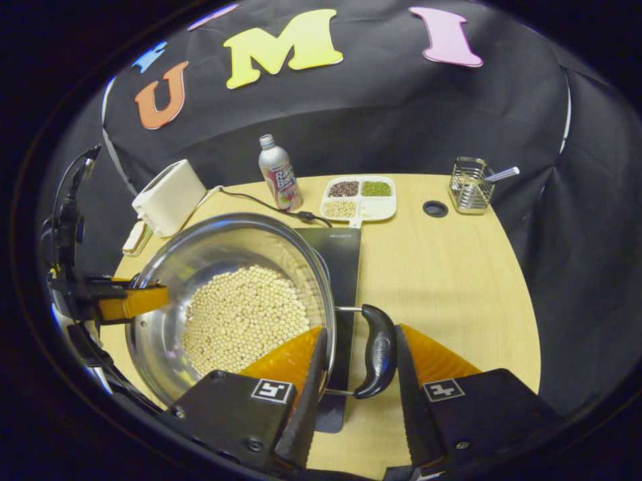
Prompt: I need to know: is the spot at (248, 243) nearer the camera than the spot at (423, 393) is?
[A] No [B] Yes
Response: [A]

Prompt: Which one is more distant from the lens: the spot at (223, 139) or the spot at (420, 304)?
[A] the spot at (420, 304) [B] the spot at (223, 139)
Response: [B]

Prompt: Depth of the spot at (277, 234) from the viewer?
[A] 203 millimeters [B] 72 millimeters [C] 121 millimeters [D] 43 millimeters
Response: [A]

